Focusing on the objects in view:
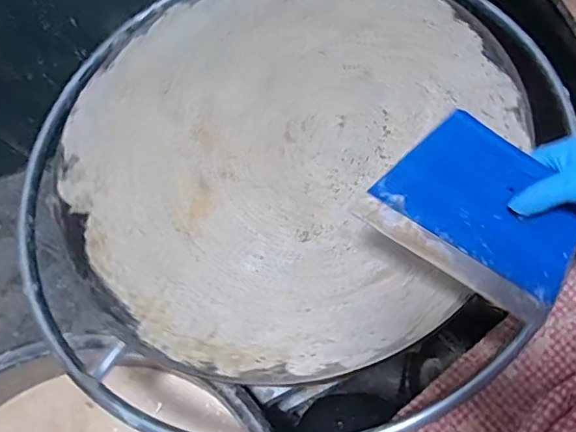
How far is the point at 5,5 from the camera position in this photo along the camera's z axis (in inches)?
42.86

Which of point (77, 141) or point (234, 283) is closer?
point (234, 283)

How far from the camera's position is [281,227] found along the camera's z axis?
22.99 inches

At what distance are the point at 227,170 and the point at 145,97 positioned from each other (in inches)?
6.53

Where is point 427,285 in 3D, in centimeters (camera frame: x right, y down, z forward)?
(14.7, 7.4, 51.4)

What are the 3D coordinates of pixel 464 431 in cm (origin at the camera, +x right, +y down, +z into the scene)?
(20.7, 25.3, 56.6)

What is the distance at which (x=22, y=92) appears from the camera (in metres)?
1.250

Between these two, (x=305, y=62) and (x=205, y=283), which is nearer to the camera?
(x=205, y=283)

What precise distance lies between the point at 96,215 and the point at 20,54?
715mm

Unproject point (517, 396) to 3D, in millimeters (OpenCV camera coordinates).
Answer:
(279, 221, 575)

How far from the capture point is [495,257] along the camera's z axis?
0.412 metres

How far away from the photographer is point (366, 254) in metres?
0.544

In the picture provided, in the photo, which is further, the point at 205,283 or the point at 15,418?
the point at 15,418

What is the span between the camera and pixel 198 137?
0.664m

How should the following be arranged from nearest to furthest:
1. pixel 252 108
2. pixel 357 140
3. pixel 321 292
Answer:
1. pixel 321 292
2. pixel 357 140
3. pixel 252 108

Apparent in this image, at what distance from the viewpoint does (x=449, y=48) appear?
63.2 cm

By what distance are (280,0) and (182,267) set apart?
1.320 feet

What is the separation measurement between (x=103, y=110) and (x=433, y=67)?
1.393 ft

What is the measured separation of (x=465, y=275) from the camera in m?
0.421

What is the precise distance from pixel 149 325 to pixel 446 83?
44.3cm

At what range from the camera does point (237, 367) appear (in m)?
0.530

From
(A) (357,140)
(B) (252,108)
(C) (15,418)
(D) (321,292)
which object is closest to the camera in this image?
(D) (321,292)

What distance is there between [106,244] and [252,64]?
0.951 feet
